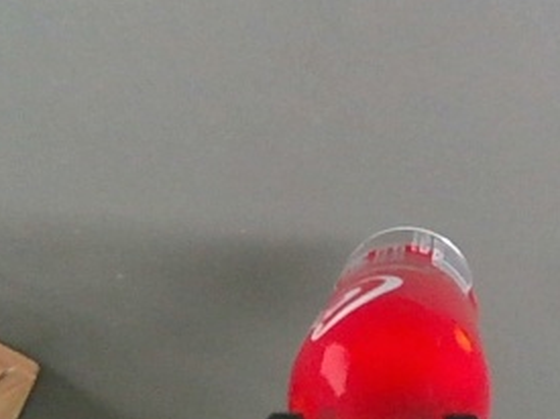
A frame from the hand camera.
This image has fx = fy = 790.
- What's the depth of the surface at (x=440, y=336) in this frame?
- About 19 cm.
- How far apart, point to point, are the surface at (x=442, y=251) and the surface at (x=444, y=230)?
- About 22 cm apart.
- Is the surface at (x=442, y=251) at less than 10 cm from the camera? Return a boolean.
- false
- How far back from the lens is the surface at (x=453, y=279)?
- It's about 24 cm away.
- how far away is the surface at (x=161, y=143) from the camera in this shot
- Roughly 50 cm from the viewpoint.
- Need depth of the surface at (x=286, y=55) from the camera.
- Estimated at 47 cm.
